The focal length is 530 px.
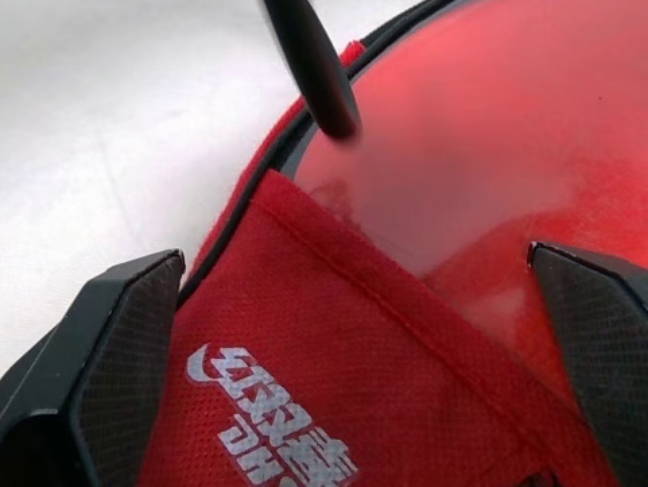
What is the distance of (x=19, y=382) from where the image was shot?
61mm

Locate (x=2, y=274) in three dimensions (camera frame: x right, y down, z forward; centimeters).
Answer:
(-9.2, 0.9, 14.7)

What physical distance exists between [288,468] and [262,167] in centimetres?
6.4

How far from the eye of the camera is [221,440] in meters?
0.098

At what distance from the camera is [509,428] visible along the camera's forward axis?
0.091m

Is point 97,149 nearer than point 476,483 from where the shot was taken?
No

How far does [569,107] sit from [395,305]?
0.212 ft

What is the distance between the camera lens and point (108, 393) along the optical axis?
0.222 feet

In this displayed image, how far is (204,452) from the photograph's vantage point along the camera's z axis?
0.317ft

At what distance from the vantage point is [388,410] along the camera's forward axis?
0.097 m

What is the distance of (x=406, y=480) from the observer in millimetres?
96

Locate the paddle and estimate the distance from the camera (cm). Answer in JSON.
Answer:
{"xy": [520, 151], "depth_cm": 12.1}

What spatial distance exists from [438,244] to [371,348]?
0.096 ft

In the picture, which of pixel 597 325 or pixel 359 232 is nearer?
pixel 597 325

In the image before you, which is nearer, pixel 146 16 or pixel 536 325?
pixel 536 325

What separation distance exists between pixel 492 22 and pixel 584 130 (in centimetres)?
3.8

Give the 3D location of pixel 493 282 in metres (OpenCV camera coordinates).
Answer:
(0.034, 0.008, 0.109)

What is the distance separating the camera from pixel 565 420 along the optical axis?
0.090 metres
